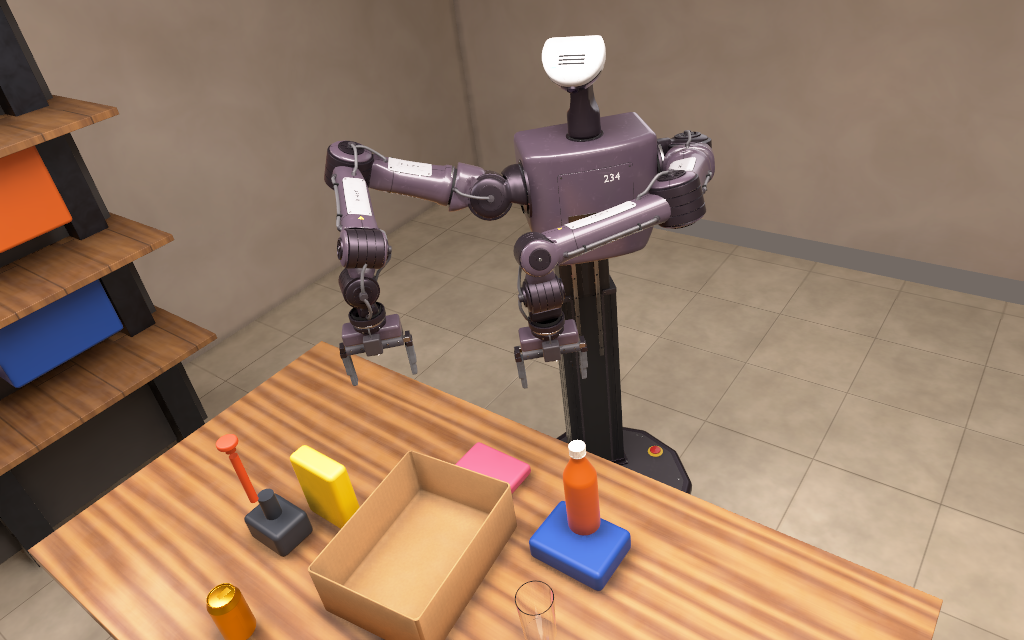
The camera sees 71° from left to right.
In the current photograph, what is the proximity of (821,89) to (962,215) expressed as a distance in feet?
2.777

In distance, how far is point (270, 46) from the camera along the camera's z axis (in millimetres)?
3421

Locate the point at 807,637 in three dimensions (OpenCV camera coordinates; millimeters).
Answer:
(520, 559, 1271)

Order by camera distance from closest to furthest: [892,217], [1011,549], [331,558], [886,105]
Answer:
[331,558] < [1011,549] < [886,105] < [892,217]

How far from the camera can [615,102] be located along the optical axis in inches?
157.74

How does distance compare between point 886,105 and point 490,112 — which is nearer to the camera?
point 886,105

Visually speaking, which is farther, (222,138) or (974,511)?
(222,138)

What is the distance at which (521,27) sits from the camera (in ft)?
13.502

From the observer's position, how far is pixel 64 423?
2.246 m

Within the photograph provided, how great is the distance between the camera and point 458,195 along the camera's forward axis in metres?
1.521

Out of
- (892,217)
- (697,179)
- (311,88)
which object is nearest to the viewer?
(697,179)

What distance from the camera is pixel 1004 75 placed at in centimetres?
288.2

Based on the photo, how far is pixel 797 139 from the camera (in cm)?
351.1

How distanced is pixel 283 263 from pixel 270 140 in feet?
2.095

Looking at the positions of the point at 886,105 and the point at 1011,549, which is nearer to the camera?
the point at 1011,549

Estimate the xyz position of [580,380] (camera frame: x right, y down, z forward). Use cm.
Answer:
(19.7, 17.4, 207.5)

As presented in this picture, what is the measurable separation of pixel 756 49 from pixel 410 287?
6.775 feet

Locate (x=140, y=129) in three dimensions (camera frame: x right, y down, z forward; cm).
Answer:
(-156.3, -80.1, 303.8)

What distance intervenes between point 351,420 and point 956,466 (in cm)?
201.5

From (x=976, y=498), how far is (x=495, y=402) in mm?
1719

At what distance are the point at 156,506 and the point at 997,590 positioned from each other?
2.288 meters

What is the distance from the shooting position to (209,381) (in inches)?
132.31

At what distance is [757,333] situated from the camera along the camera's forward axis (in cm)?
316.3
